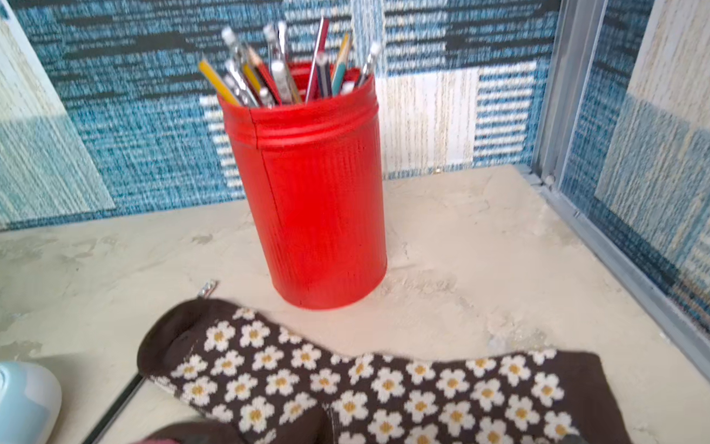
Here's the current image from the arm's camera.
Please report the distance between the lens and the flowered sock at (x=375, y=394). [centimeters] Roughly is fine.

23 centimeters

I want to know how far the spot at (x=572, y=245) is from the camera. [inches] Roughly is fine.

13 inches

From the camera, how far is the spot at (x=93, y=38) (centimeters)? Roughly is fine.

40 centimeters

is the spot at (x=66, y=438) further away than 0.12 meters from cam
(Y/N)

Y

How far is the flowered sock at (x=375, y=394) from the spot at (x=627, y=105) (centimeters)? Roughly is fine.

35 centimeters

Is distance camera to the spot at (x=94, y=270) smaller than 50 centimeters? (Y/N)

Y

